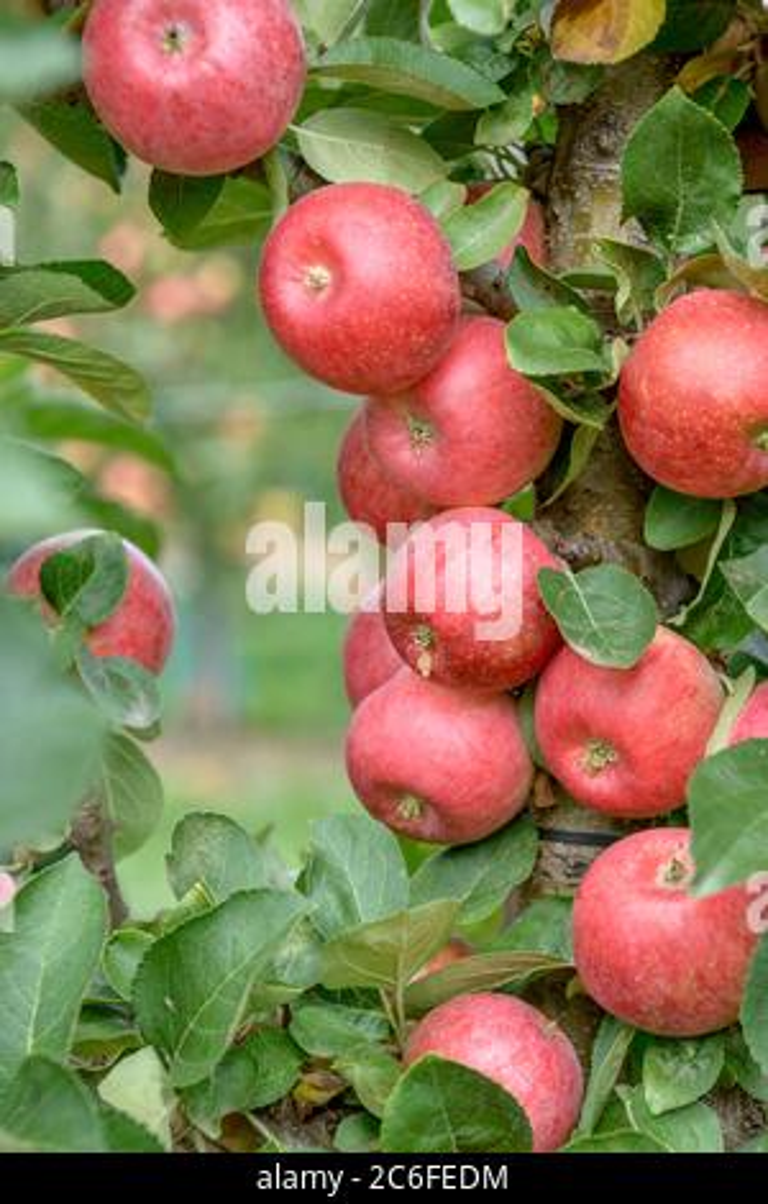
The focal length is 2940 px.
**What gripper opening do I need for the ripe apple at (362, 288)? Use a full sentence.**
The ripe apple at (362, 288) measures 7.2 centimetres across.

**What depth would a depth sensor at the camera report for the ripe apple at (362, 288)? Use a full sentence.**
Relative to the camera, the ripe apple at (362, 288) sits at a depth of 108.6 centimetres.

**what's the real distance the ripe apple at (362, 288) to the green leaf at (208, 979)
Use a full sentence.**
The segment joining the ripe apple at (362, 288) and the green leaf at (208, 979) has a length of 26.1 centimetres.

